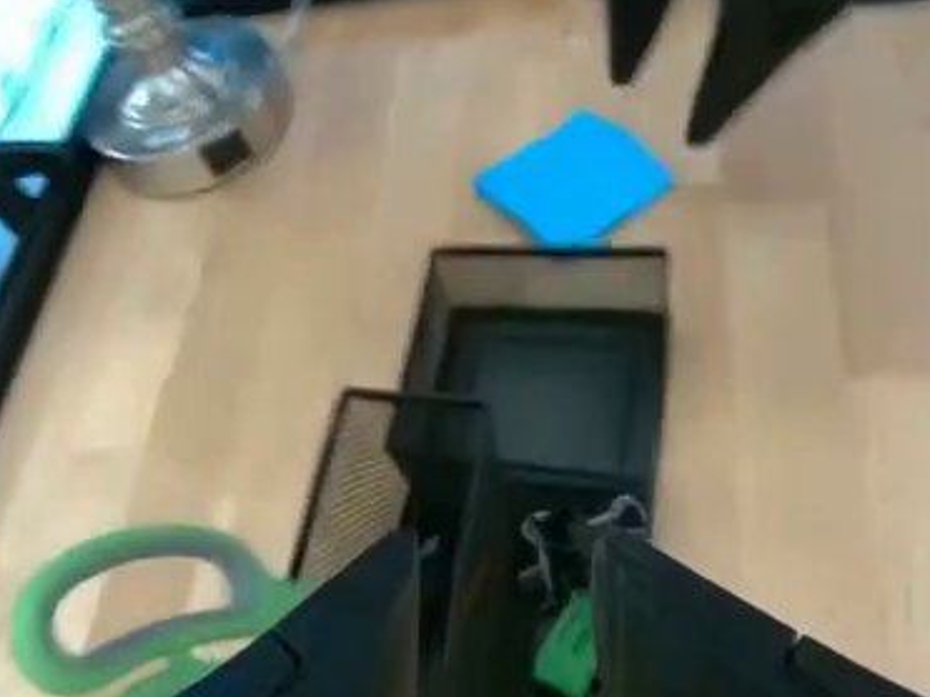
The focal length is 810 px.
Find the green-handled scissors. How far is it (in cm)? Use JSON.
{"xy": [68, 670], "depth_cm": 17.8}
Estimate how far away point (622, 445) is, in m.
0.349
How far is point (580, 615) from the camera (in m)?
0.305
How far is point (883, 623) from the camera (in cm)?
29.5
